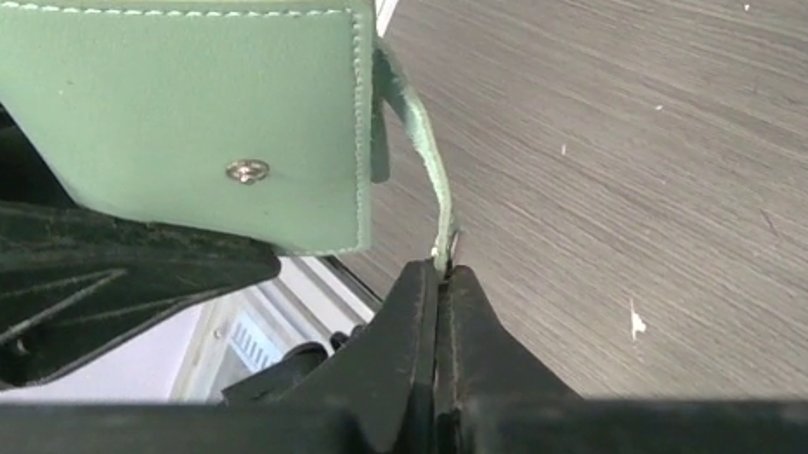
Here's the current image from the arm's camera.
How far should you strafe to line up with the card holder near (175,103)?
Left by 4.7 centimetres.
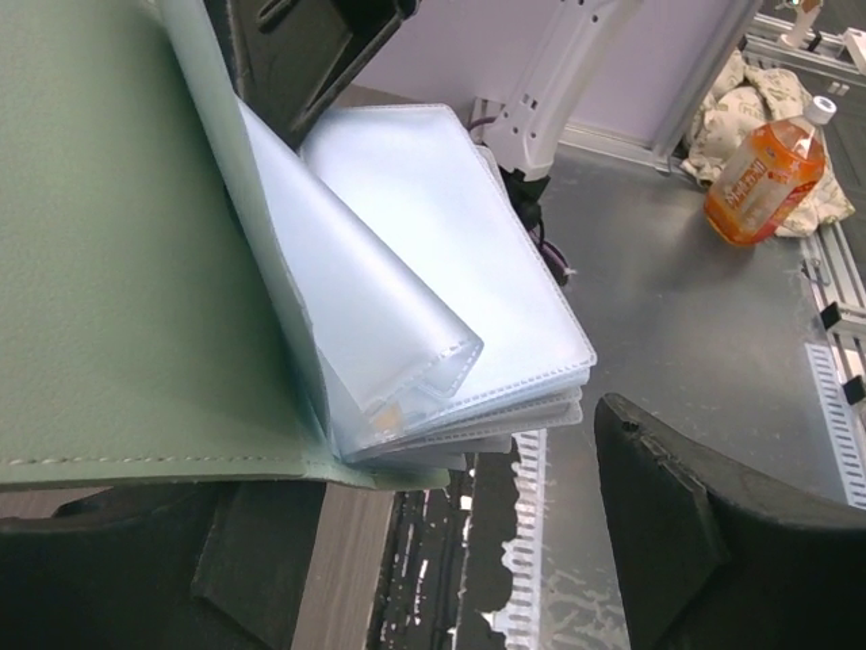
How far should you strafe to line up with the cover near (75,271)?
Left by 4.8 centimetres.
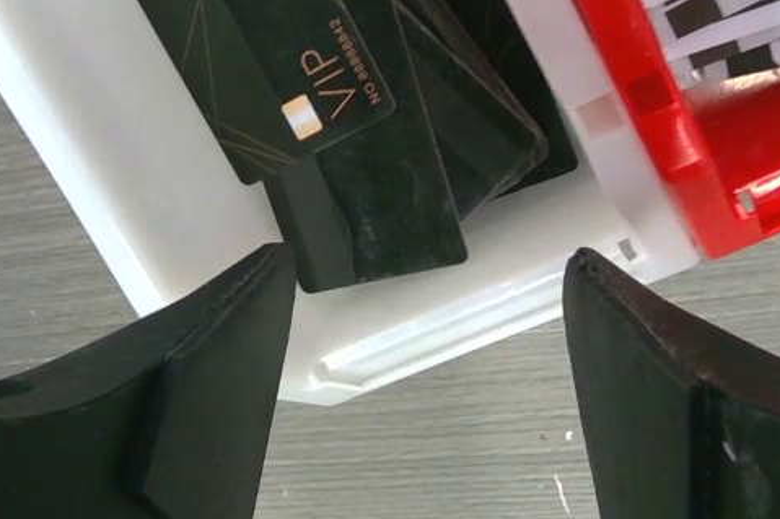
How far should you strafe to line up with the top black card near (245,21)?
Left by 4.9 centimetres.
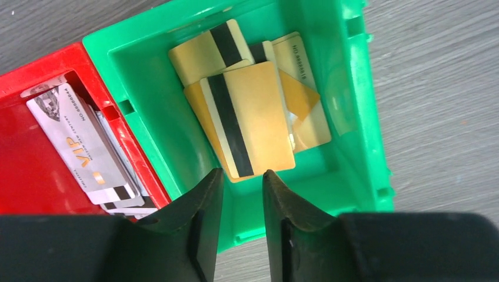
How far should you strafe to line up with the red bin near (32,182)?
Left by 15.3 centimetres.
